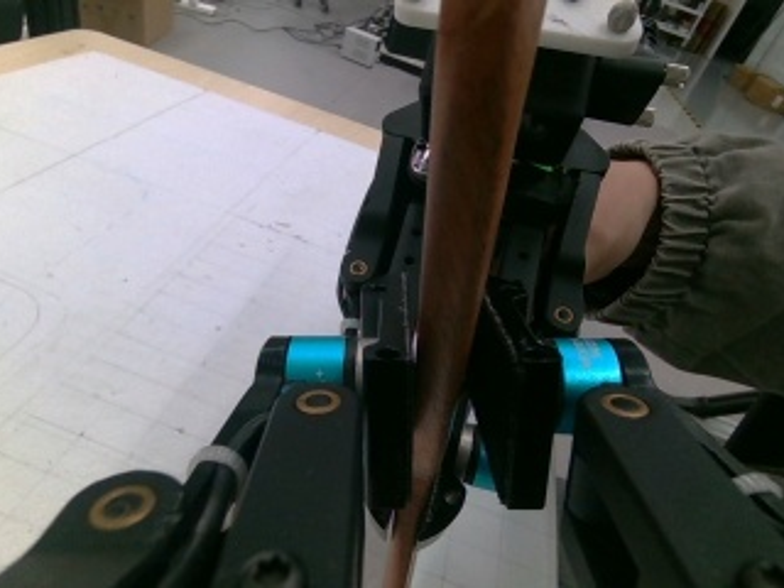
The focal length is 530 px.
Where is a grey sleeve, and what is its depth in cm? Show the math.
Pixel: (763, 302)
Endpoints: (748, 383), (773, 144)
Size in pixels = sqrt((773 - 748)^2 + (383 - 144)^2) = 240 px
Real size ≈ 11.2 cm
Distance from the camera = focal length * real size / size in pixels = 530 * 11.2 / 240 = 24.7 cm
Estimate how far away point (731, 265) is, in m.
0.232
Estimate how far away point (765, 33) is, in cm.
434.4
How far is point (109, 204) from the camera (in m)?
0.357
